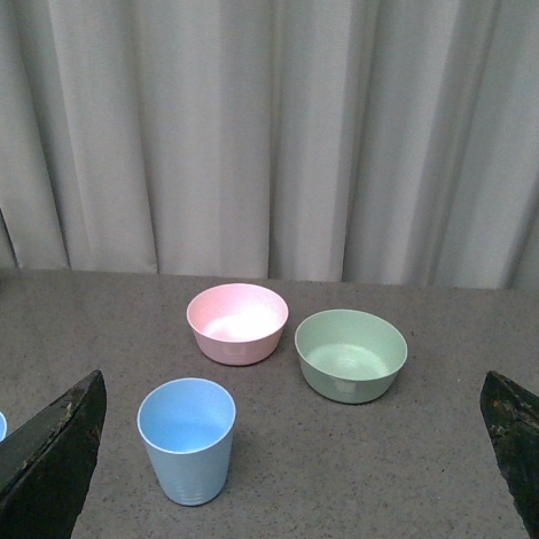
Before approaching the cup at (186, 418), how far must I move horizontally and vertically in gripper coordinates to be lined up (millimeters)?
left: 63 mm and down: 239 mm

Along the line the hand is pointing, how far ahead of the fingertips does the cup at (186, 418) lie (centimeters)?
around 21.4 cm

